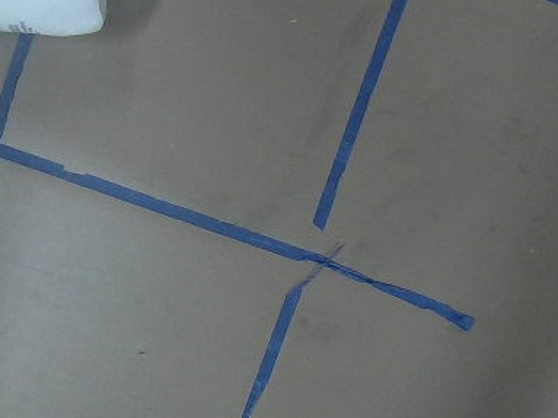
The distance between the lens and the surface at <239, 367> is 19.9in.
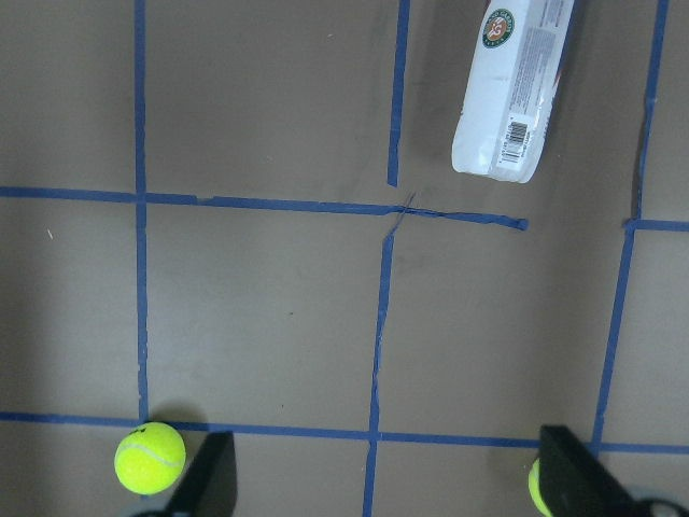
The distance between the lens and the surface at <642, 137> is 18.7in.
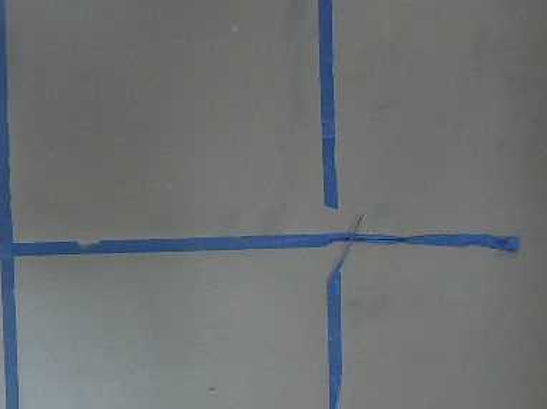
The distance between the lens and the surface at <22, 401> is 19.5in.
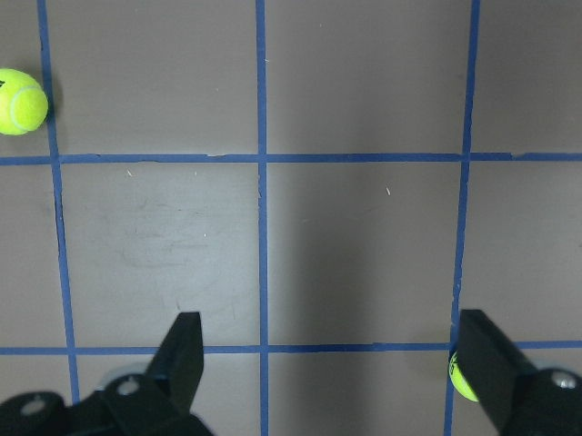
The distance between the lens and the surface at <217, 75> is 18.9in.
